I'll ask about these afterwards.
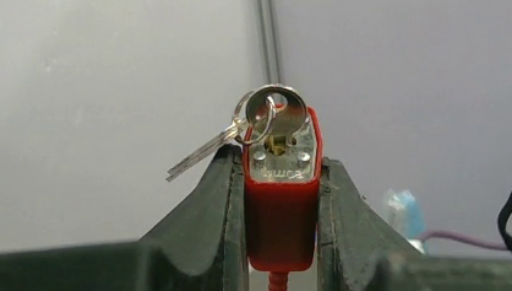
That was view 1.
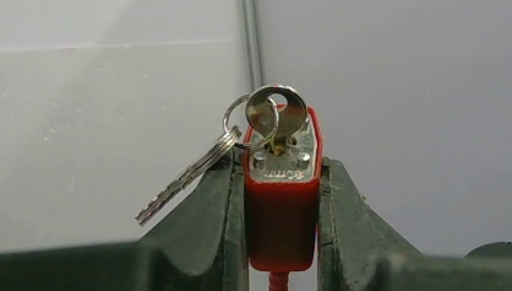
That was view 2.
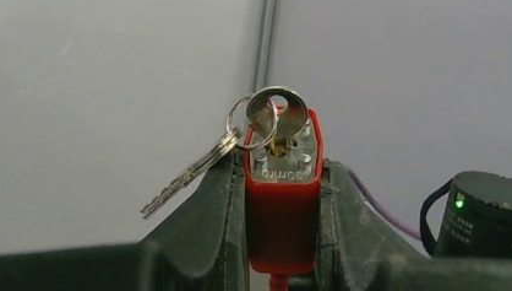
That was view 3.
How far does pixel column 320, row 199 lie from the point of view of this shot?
0.118 metres

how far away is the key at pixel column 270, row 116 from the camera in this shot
0.130 metres

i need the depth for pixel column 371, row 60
0.924 metres

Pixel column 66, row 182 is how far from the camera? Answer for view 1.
0.758 metres

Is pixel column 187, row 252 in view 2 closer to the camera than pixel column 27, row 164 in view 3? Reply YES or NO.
YES

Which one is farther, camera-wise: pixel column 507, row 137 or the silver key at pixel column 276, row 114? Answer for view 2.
pixel column 507, row 137

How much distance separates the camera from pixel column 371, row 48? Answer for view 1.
0.918 metres

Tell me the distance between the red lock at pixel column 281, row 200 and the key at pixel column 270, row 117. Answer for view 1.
0.020 metres

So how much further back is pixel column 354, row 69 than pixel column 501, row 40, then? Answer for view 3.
0.174 metres

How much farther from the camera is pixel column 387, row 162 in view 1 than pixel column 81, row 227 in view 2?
0.169 metres

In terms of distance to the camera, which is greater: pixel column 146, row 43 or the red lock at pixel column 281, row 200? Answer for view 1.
pixel column 146, row 43

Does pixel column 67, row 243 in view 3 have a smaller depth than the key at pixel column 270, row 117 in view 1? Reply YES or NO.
NO

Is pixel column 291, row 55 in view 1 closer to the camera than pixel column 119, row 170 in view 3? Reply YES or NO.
NO

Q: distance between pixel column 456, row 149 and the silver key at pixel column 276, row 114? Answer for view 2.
0.803 metres

